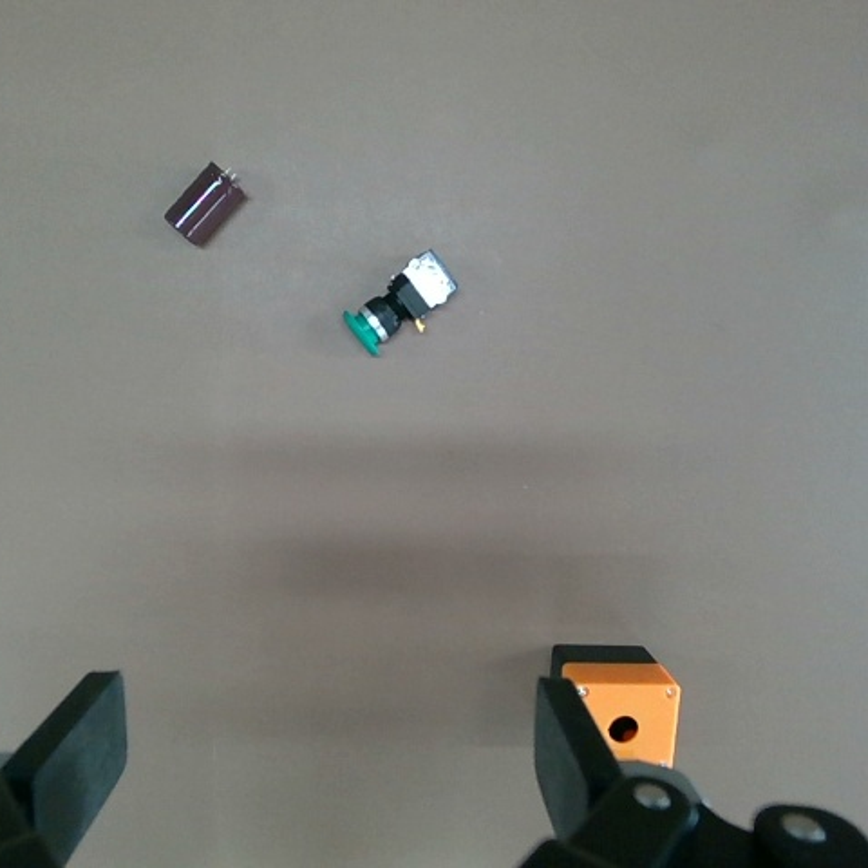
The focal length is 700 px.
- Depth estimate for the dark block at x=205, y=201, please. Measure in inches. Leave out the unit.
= 18.7
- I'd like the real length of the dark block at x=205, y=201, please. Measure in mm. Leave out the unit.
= 52
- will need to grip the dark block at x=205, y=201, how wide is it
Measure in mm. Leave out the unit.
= 33
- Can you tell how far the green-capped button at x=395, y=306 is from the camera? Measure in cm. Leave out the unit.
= 49.1
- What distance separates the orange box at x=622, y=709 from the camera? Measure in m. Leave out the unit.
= 0.502
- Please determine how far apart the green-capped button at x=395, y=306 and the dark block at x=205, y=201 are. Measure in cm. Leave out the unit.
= 14.7
